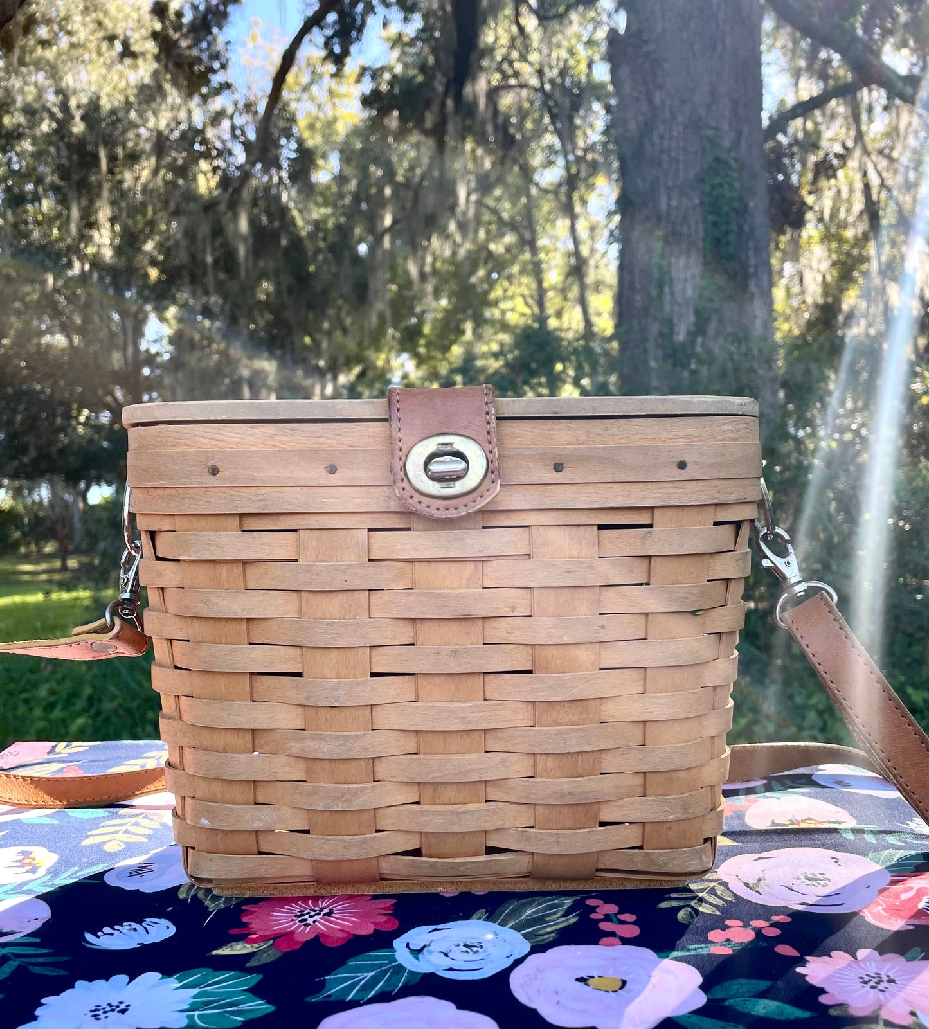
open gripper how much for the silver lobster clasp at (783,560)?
approx. 1.3 cm

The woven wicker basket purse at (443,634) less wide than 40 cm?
yes

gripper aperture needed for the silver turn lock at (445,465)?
approx. 2.8 cm

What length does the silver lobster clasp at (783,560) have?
approx. 4.7 cm

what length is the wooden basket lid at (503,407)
approx. 21.6 cm

